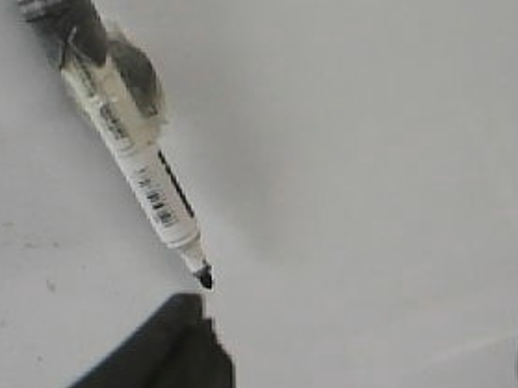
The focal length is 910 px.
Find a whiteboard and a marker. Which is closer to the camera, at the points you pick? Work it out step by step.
Whiteboard: at (487, 4), depth: about 34.5 cm
Marker: at (110, 78), depth: about 29.6 cm
Comparison: 29.6 < 34.5
Answer: marker
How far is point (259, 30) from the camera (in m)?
0.328
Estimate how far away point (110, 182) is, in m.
0.332
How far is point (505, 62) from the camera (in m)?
0.354
